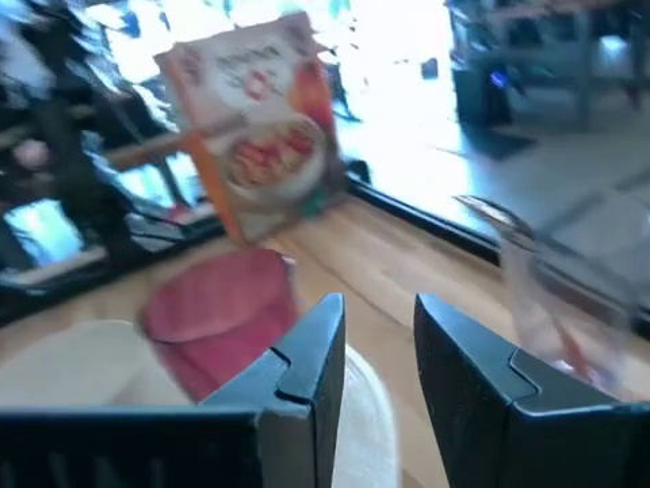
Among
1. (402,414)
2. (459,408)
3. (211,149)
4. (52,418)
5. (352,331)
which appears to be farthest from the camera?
(211,149)

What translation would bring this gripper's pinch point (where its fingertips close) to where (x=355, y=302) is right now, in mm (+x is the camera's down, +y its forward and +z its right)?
(30, 259, 11)

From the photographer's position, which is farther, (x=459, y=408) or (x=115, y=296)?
(x=115, y=296)

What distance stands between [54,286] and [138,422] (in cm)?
48.5

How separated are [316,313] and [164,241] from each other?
43.3 centimetres

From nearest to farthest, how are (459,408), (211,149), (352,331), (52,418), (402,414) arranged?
(52,418) < (459,408) < (402,414) < (352,331) < (211,149)

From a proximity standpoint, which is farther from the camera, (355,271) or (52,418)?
(355,271)

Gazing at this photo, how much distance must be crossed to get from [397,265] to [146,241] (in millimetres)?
275

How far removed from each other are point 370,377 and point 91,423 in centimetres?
28.1

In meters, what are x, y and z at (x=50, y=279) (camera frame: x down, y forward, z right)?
(0.036, 0.458, -0.277)

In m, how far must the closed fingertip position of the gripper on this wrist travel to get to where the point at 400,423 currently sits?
0.19

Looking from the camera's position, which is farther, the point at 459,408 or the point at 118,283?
the point at 118,283

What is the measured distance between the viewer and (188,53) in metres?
0.41

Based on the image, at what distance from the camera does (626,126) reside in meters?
2.28

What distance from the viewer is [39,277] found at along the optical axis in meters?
0.46

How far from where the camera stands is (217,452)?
0.04 metres

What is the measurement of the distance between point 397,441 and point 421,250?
18.6cm

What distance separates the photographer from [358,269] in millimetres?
401

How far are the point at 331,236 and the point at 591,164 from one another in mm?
2072

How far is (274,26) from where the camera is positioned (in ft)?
1.42

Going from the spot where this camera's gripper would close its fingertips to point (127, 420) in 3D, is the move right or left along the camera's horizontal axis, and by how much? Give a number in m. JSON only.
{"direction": "left", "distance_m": 0.031}

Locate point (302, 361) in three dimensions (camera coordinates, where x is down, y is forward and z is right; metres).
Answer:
(0.019, 0.072, -0.004)

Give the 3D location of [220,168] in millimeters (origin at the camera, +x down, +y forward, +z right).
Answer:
(-75, 447, -104)

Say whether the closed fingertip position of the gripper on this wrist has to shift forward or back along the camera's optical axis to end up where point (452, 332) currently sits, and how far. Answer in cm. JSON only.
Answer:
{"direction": "back", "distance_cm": 2.7}

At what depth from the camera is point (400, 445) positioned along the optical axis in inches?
10.39

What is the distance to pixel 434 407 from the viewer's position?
0.296ft

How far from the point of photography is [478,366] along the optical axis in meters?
0.07
